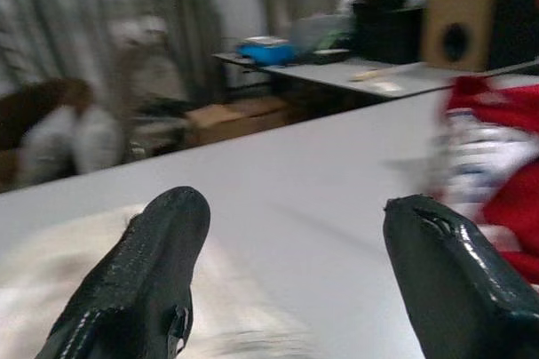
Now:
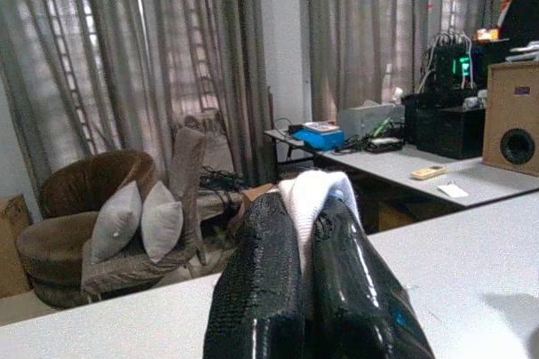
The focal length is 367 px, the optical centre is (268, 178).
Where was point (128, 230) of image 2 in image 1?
[59, 154]
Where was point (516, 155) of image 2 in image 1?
[453, 51]
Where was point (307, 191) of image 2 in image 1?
moved
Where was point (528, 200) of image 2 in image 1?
hidden
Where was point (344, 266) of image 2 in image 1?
on the gripper
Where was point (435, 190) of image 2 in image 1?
[372, 87]
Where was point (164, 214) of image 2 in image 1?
[98, 134]
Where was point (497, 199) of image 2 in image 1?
[429, 90]
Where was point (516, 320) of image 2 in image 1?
[413, 177]
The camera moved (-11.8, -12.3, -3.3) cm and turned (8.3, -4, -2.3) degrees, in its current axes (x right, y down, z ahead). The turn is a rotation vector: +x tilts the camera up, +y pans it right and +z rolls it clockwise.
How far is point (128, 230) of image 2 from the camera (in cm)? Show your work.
Match in image 1: (59, 154)
Lens distortion: small
With the camera's turn undone = (59, 154) rotated by (-8.3, 4, 2.3) degrees = (92, 200)
Disparity in x = 92 − 128 = -36 px
Pixels from centre = 92 − 268 = -176 px
Depth = (focal length × move right − pixels from centre × move ahead) ÷ disparity = (367 × (-11.8) − (-176) × (-3.3)) ÷ (-36) = (-4330.6 − 580.8) ÷ (-36) = -4911.4 ÷ (-36) = 136.4 cm
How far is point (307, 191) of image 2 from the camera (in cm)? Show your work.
Match in image 1: it moved, so can't triangulate
Depth ≈ 8.5 cm
